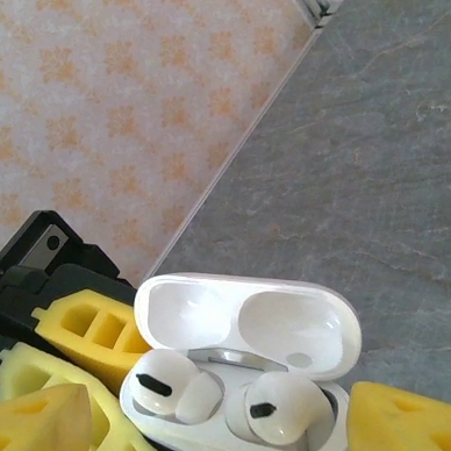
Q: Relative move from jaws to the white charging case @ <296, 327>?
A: 1.8 cm to the right, 0.6 cm up, 1.8 cm forward
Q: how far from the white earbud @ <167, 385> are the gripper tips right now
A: 1.9 cm
